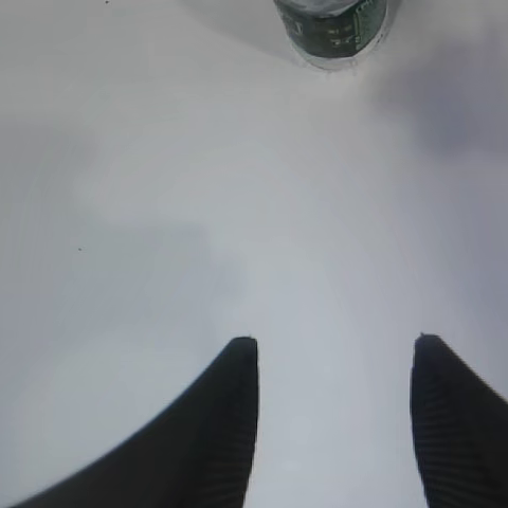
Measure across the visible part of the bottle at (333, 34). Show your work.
True size ~ 5.5 cm
Edges: (288, 34), (382, 34)
Size in the image = 382 - 288 = 94 px
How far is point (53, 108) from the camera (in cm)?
34.6
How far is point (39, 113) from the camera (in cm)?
34.7
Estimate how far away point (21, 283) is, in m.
0.343
